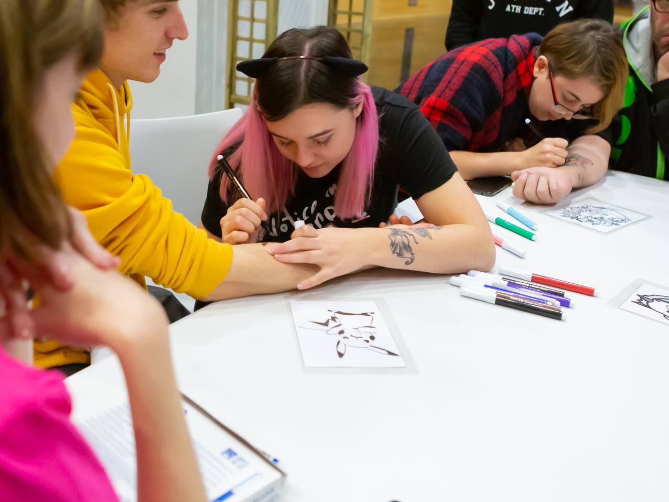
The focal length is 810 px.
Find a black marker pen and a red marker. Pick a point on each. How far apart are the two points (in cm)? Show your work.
Black marker pen: at (511, 301), depth ~ 102.0 cm
Red marker: at (548, 281), depth ~ 108.9 cm
Offset across the image ~ 7.4 cm
Depth offset = 108.9 - 102.0 = 6.9 cm
Distance = sqrt(offset across the image**2 + depth offset**2) = sqrt(7.4**2 + 6.9**2) = 10.1 cm
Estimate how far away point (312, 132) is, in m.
1.120
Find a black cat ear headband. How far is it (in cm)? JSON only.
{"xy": [329, 61], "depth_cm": 111.0}
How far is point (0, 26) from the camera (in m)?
0.480
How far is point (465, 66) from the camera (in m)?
1.547
